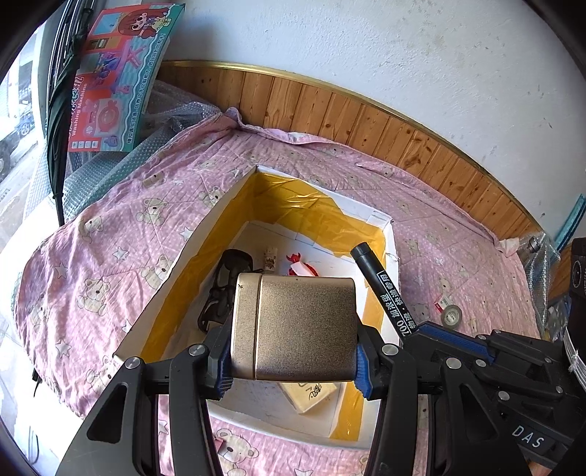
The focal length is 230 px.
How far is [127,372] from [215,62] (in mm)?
815

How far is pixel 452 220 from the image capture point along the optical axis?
66.8 centimetres

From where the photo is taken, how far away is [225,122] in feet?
1.857

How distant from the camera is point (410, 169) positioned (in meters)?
0.650

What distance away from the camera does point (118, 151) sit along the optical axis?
17.79 inches

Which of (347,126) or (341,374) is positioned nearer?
(341,374)

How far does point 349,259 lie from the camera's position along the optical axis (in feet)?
1.312

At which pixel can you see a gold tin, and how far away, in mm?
(296, 325), 86 mm

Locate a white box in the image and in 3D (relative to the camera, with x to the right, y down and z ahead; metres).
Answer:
(388, 234), at (0.138, -0.020, 0.305)

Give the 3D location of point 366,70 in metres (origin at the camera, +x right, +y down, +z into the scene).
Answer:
(0.211, -0.510, 0.470)

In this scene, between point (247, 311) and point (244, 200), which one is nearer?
point (247, 311)

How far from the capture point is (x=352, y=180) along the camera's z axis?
0.598m

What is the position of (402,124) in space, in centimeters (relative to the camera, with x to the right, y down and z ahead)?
(33.6, -37.9, 55.2)

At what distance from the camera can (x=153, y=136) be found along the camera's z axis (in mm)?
474

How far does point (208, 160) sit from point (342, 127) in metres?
0.411

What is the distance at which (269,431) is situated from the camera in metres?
0.114

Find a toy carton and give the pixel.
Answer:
(117, 73)

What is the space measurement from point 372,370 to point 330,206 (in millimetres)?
290

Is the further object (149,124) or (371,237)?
(149,124)

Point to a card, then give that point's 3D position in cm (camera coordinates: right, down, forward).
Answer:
(310, 395), at (2.0, 16.8, 21.8)

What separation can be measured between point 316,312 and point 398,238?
0.478m
